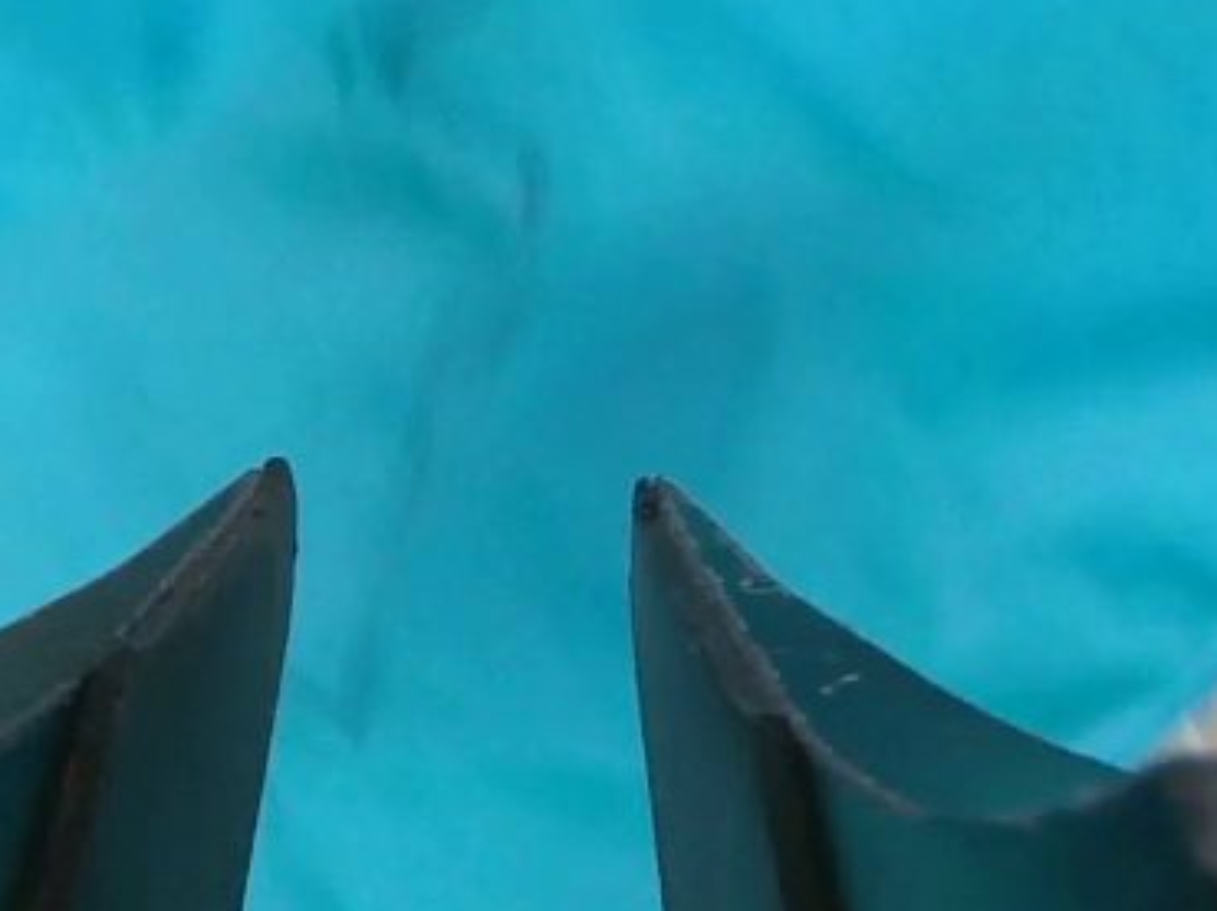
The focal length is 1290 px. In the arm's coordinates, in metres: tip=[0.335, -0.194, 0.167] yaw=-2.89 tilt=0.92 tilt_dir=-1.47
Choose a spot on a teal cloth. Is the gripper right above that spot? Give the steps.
Teal cloth: at (893, 47)
Spot straight below the gripper: (363, 444)
Error right in the picture ≈ 0.129 m
Error up in the picture ≈ 0.099 m
Picture right, in the arm's axes = (cos(yaw), sin(yaw)) = (cos(-2.89), sin(-2.89)) = (-0.969, -0.249)
Picture up, in the arm's axes = (-sin(yaw), cos(yaw)) = (0.249, -0.969)
Move = error right × picture right + error up × picture up = 0.129 × (-0.969, -0.249) + 0.099 × (0.249, -0.969) = (-0.100, -0.128) m
Goal = tip + move = (0.335, -0.194) + (-0.100, -0.128) = (0.235, -0.322) m
Length of the move = √((-0.100)² + (-0.128)²) = 0.162 m
Lined up (within 0.02 m)? 0.162 ≥ 0.02, so no
